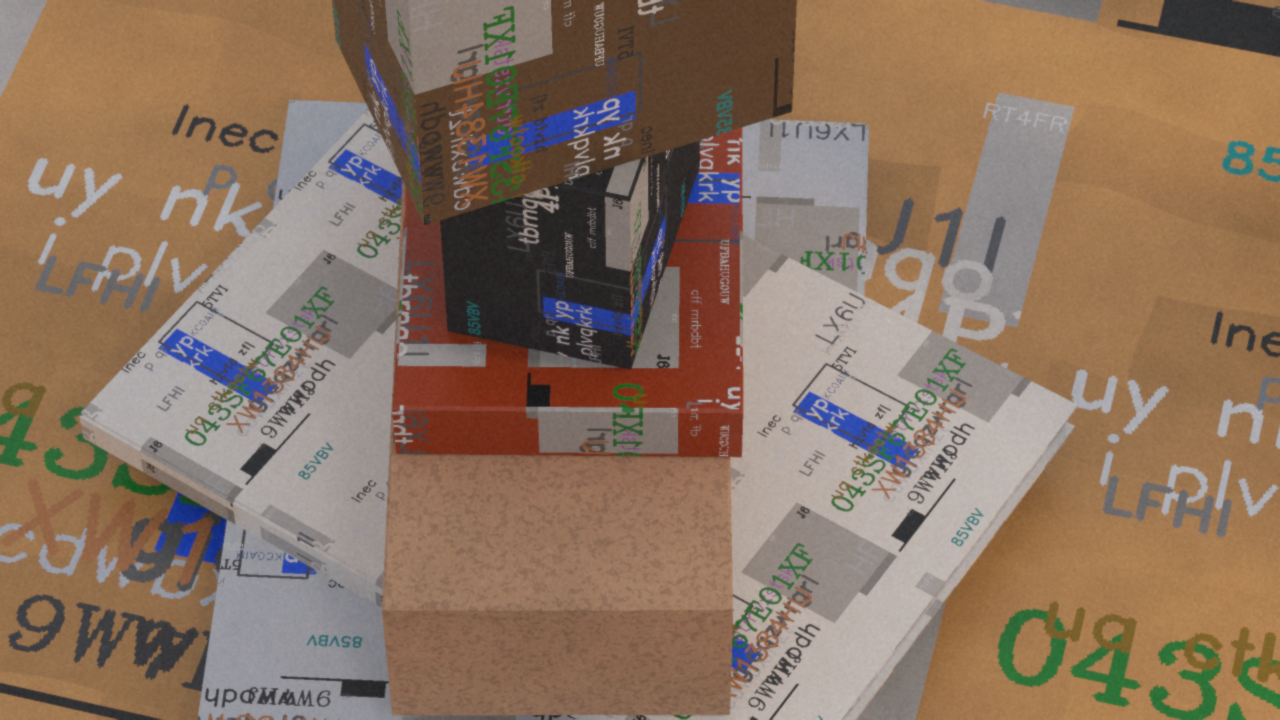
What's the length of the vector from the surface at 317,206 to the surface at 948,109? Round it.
Around 19 cm

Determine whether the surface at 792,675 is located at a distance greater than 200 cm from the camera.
No

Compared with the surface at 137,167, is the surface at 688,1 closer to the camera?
Yes

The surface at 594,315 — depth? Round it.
Around 97 cm

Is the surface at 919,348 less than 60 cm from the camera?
No

